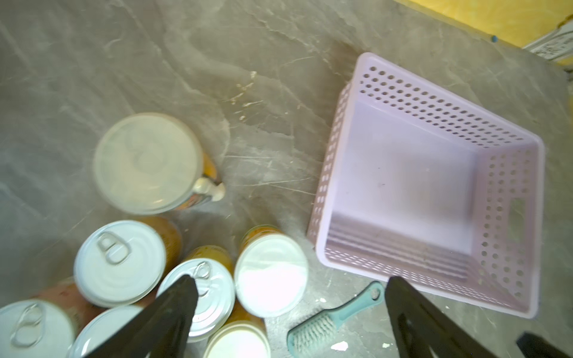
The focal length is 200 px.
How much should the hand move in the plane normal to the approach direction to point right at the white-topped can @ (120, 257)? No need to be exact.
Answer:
Left by 6 inches, then down by 3 inches
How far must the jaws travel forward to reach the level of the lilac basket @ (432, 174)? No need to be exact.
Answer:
Around 10 inches
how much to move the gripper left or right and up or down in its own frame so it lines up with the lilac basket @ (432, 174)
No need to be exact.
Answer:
Right by 10 inches, then down by 3 inches
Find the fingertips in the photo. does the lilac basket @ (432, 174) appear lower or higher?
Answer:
Higher
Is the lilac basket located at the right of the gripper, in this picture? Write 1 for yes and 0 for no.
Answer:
1
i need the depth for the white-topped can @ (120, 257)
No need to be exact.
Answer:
Around 8 inches
